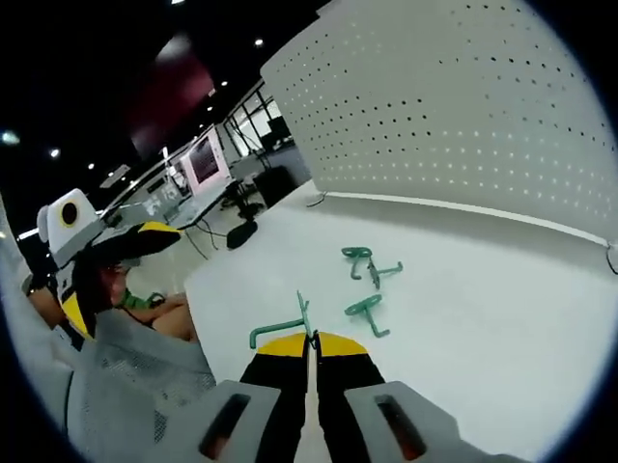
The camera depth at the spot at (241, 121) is 477.7 centimetres.
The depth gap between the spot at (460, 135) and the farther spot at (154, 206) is 402.3 centimetres.
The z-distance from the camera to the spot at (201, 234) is 363.9 centimetres.
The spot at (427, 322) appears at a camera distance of 16.9 centimetres.
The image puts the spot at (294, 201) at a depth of 58.6 centimetres.
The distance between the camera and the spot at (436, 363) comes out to 13.2 centimetres.
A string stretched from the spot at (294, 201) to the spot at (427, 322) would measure 48.9 centimetres.
